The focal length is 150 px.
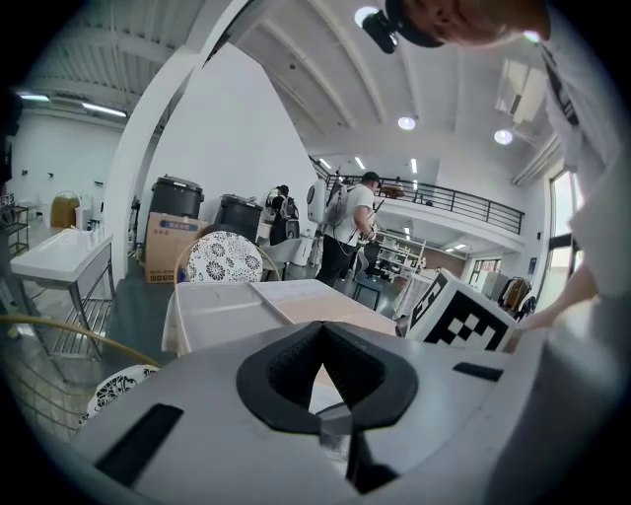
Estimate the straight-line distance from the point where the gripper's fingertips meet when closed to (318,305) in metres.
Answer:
0.433

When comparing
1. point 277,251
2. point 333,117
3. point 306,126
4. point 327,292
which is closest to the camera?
point 327,292

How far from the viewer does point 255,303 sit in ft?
1.237

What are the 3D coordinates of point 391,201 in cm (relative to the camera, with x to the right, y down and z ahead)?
(251.0, -165.7, 461.0)

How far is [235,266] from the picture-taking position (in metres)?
0.727

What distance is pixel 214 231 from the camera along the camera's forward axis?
142.3 cm

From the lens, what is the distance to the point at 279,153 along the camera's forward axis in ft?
8.380

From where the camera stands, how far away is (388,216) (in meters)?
6.014

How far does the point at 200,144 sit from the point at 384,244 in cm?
537.0

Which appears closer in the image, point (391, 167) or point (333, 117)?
point (333, 117)

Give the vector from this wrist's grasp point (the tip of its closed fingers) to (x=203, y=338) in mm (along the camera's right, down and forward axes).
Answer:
(-213, 105, 96)

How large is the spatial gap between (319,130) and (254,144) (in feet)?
18.594

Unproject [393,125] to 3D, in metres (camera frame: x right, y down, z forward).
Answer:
(2.993, -4.915, 4.456)

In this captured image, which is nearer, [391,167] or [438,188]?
[438,188]

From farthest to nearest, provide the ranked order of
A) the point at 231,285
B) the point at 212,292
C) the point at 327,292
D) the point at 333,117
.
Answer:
the point at 333,117 > the point at 327,292 > the point at 231,285 > the point at 212,292

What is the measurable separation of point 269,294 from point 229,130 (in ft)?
8.677

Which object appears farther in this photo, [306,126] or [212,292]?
[306,126]

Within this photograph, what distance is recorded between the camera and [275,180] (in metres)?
2.716

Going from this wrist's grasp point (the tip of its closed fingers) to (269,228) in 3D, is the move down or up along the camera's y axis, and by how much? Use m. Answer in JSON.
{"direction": "up", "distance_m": 0.465}

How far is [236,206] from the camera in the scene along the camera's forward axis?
1687 mm

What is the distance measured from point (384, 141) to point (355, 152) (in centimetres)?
127.7

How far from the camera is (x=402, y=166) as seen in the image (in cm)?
584.1

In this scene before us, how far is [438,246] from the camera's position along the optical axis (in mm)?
6655

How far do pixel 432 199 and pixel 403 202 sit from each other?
1.271 m

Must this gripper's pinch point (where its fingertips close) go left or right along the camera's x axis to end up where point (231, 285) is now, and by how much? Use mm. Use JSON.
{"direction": "left", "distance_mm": 262}

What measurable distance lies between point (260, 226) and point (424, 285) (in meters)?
2.548

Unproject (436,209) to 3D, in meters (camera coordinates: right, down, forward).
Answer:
(3.682, -1.275, 3.833)
